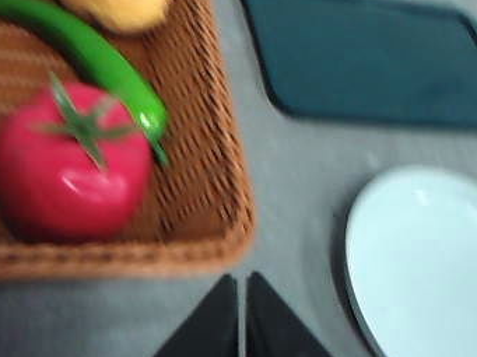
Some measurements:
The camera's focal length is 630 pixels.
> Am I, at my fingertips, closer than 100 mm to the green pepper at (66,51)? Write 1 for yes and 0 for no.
0
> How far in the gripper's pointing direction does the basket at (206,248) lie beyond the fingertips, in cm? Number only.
16.4
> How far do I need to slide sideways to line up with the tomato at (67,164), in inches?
3.2 left
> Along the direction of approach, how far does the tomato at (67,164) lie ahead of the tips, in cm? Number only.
16.0
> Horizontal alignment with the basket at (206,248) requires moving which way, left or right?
left
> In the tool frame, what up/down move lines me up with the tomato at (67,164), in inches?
1.6 down
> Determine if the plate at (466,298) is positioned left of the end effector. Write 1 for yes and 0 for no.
0
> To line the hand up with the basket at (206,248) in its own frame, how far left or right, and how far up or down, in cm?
1.9 left; 8.6 down
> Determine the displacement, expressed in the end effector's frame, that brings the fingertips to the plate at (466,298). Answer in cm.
15.1 right; 18.2 down; 26.2 forward
